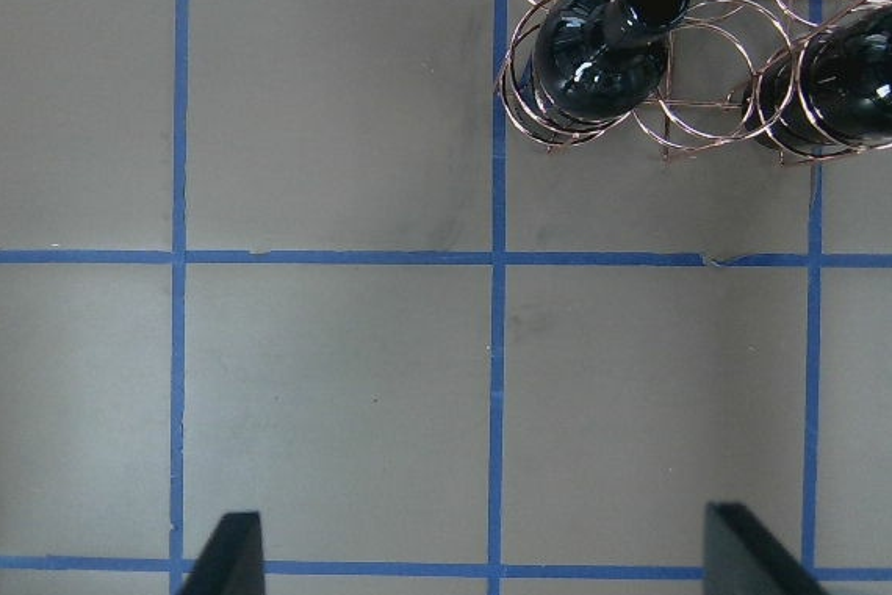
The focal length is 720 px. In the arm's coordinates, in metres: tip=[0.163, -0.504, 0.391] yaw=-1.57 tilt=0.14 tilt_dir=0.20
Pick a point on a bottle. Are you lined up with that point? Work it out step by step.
Bottle: at (600, 52)
Going straight down, the gripper lands at: (457, 352)
Offset right in the image ~ 0.071 m
Offset up in the image ~ 0.165 m
Image right, in the arm's axes = (cos(yaw), sin(yaw)) = (cos(-1.57), sin(-1.57)) = (0.001, -1.000)
Image up, in the arm's axes = (-sin(yaw), cos(yaw)) = (1.000, 0.001)
Move = offset right * image right + offset up * image up = 0.071 * (0.001, -1.000) + 0.165 * (1.000, 0.001) = (0.165, -0.071) m
Goal = tip + move = (0.163, -0.504) + (0.165, -0.071) = (0.328, -0.575) m
Length of the move = sqrt(0.165**2 + (-0.071)**2) = 0.180 m
Lined up (within 0.02 m)? 0.180 >= 0.02, so no
